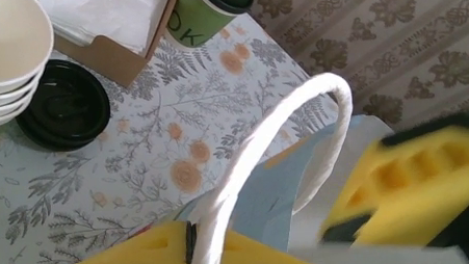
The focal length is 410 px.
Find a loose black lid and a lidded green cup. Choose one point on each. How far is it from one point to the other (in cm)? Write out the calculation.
Loose black lid: pixel (63, 105), depth ≈ 39.8 cm
Lidded green cup: pixel (206, 1), depth ≈ 47.9 cm
Gap in the image plane ≈ 18.8 cm
Depth gap = 47.9 − 39.8 = 8.1 cm
Distance = √(gap in the image plane² + depth gap²) = √(18.8² + 8.1²) = 20.5 cm
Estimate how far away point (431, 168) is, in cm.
13.8
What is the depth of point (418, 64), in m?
0.669
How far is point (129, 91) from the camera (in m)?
0.476
